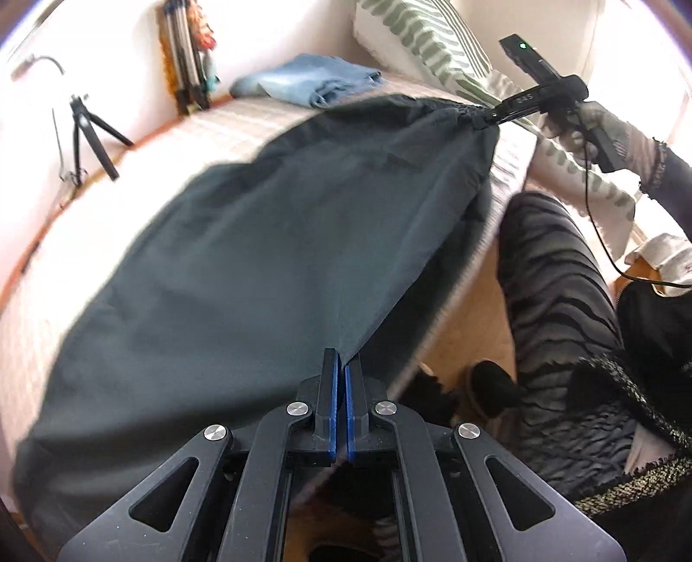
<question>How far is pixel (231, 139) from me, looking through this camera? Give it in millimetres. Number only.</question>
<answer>331</answer>
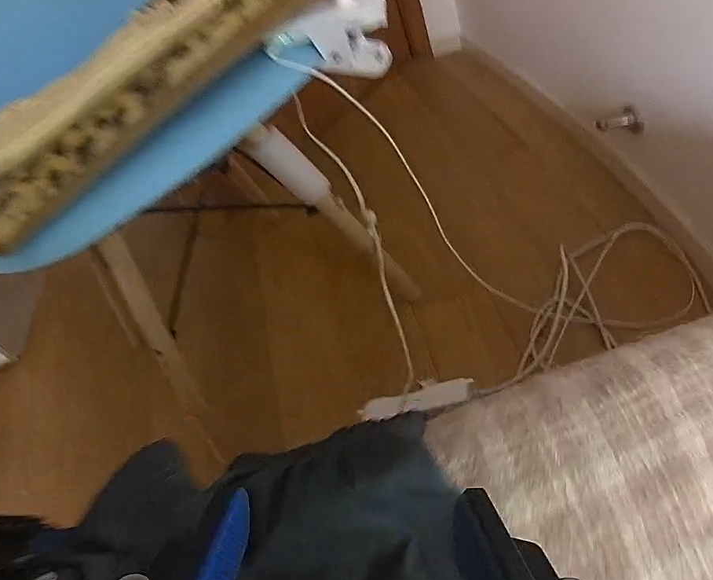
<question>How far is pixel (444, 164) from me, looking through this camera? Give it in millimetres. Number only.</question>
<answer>891</answer>
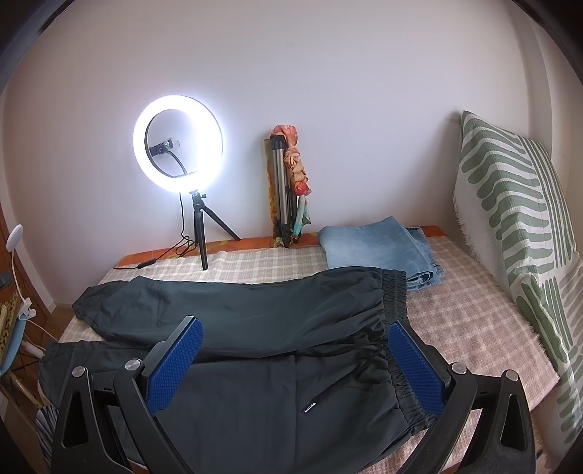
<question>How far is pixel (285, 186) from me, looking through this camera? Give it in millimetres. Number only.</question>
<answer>560</answer>
